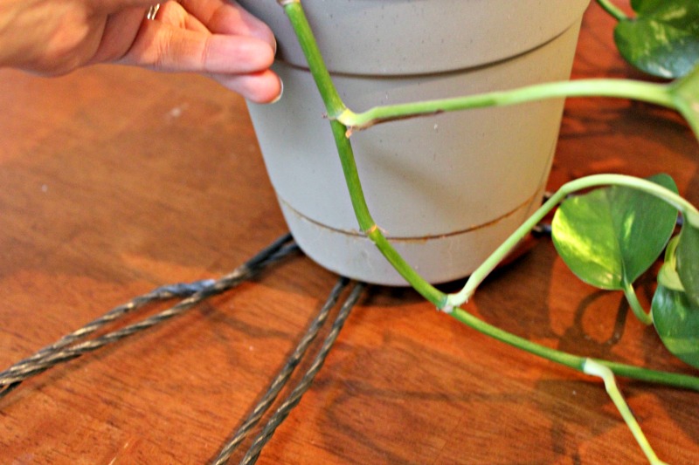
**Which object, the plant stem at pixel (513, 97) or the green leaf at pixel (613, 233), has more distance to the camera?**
That would be the green leaf.

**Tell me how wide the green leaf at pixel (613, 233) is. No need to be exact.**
6 cm

